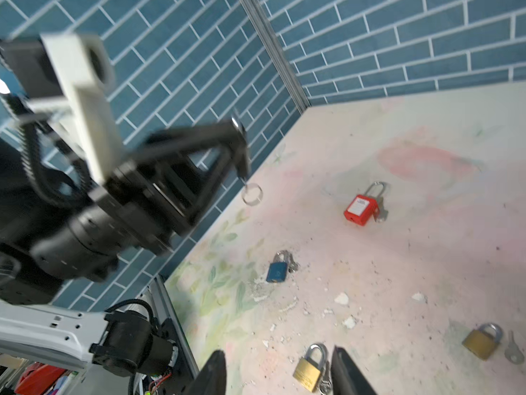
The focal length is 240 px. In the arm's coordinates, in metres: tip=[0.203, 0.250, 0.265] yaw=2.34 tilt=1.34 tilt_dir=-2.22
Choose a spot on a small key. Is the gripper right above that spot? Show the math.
Small key: at (514, 354)
Where the gripper would land: below the picture
Offset right in the picture ≈ 0.121 m
Offset up in the picture ≈ 0.055 m
Picture right, in the arm's axes = (cos(yaw), sin(yaw)) = (cos(2.34), sin(2.34)) = (-0.696, 0.718)
Picture up, in the arm's axes = (-sin(yaw), cos(yaw)) = (-0.718, -0.696)
Move = offset right × picture right + offset up × picture up = 0.121 × (-0.696, 0.718) + 0.055 × (-0.718, -0.696) = (-0.124, 0.049) m
Goal = tip + move = (0.203, 0.250) + (-0.124, 0.049) = (0.079, 0.299) m
Distance to move = √((-0.124)² + 0.049²) = 0.133 m
Lined up (within 0.02 m)? 0.133 ≥ 0.02, so no
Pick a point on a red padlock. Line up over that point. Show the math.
Red padlock: at (364, 206)
Where the gripper would land: below the picture
Offset right in the picture ≈ 0.049 m
Offset up in the picture ≈ 0.288 m
Picture right, in the arm's axes = (cos(yaw), sin(yaw)) = (cos(2.34), sin(2.34)) = (-0.696, 0.718)
Picture up, in the arm's axes = (-sin(yaw), cos(yaw)) = (-0.718, -0.696)
Move = offset right × picture right + offset up × picture up = 0.049 × (-0.696, 0.718) + 0.288 × (-0.718, -0.696) = (-0.241, -0.165) m
Goal = tip + move = (0.203, 0.250) + (-0.241, -0.165) = (-0.038, 0.085) m
Distance to move = √((-0.241)² + (-0.165)²) = 0.292 m
Already lined up (within 0.02 m)? 0.292 ≥ 0.02, so no
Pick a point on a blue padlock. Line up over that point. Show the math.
Blue padlock: at (284, 266)
Where the gripper would land: below the picture
Offset right in the picture ≈ -0.122 m
Offset up in the picture ≈ 0.249 m
Picture right, in the arm's axes = (cos(yaw), sin(yaw)) = (cos(2.34), sin(2.34)) = (-0.696, 0.718)
Picture up, in the arm's axes = (-sin(yaw), cos(yaw)) = (-0.718, -0.696)
Move = offset right × picture right + offset up × picture up = -0.122 × (-0.696, 0.718) + 0.249 × (-0.718, -0.696) = (-0.094, -0.261) m
Goal = tip + move = (0.203, 0.250) + (-0.094, -0.261) = (0.109, -0.011) m
Distance to move = √((-0.094)² + (-0.261)²) = 0.277 m
Already lined up (within 0.02 m)? 0.277 ≥ 0.02, so no
